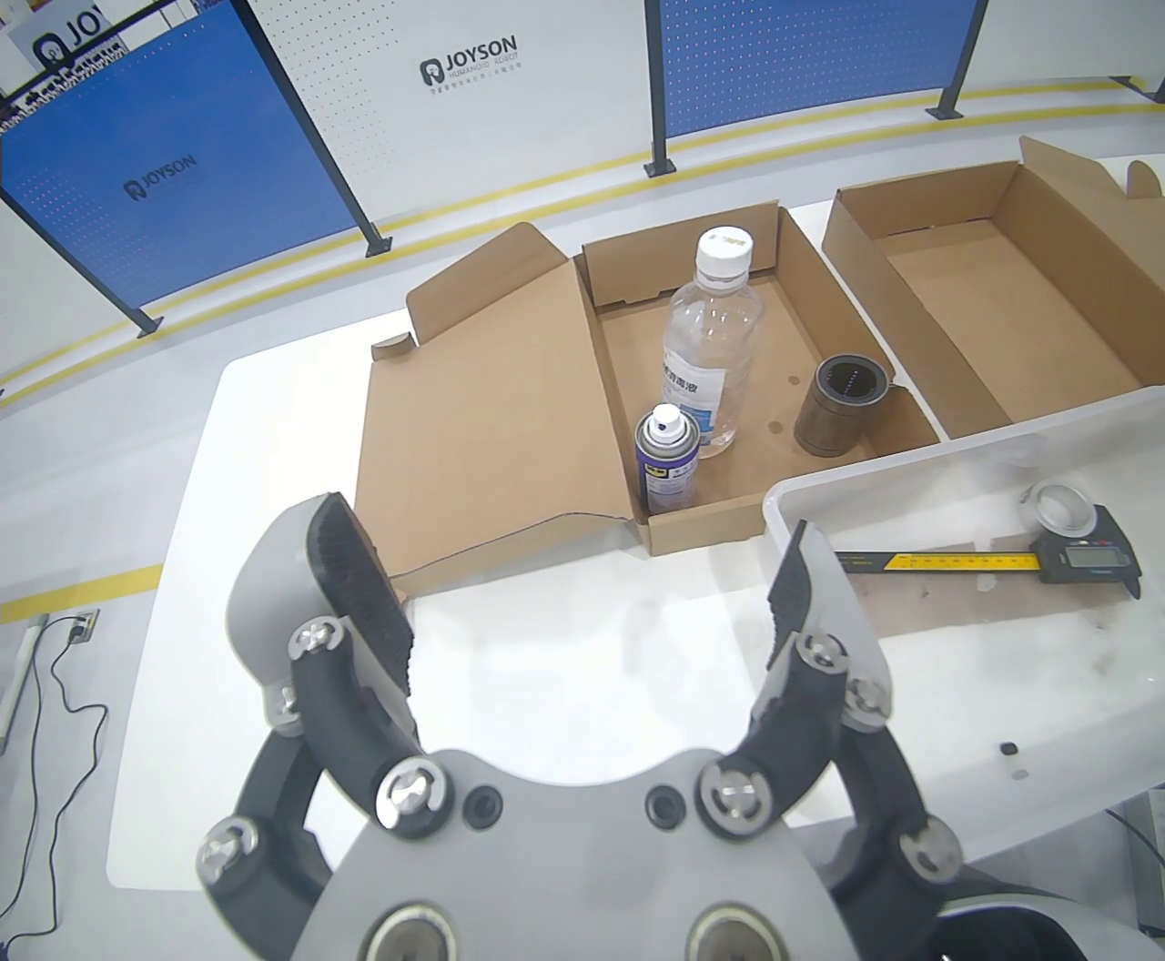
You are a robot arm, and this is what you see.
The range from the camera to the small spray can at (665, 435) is 0.28 m.
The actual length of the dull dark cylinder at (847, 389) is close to 0.08 m.
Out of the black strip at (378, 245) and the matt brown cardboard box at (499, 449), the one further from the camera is the black strip.
